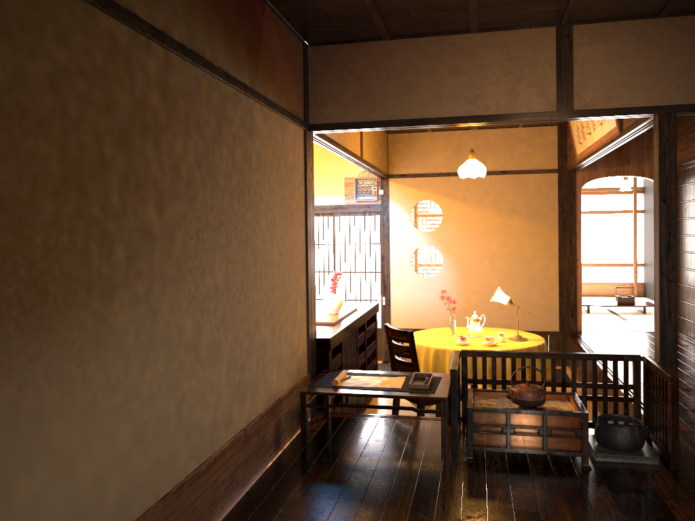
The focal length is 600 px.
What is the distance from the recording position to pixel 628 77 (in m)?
3.77

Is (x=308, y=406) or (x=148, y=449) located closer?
(x=148, y=449)

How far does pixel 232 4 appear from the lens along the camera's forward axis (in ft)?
9.63

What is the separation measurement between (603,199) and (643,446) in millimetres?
13214

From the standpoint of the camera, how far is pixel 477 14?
3.66 m

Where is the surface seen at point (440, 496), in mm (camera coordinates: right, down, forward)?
(453, 1231, 2918)

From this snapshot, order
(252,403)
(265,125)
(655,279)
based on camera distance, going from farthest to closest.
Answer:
1. (655,279)
2. (265,125)
3. (252,403)

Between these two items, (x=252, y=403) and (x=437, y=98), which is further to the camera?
(x=437, y=98)

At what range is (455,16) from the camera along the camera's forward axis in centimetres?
369

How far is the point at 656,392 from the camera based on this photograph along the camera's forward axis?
351cm

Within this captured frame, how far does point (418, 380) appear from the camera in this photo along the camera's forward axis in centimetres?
379

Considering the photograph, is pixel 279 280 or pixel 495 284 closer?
pixel 279 280

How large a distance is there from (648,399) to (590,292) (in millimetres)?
8320

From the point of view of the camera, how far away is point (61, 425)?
67.0 inches

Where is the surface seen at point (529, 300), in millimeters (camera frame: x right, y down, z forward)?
(2315, 737, 7671)

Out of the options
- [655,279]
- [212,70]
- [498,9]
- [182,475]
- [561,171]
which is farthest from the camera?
[561,171]

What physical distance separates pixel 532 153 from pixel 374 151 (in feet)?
6.97

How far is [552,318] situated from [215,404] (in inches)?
231

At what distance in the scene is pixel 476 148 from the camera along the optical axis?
306 inches

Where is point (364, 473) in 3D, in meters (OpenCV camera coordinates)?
(0.09, 1.23, 3.22)

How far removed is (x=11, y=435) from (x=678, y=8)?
400cm

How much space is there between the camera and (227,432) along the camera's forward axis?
9.25ft

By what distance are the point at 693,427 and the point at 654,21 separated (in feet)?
8.50
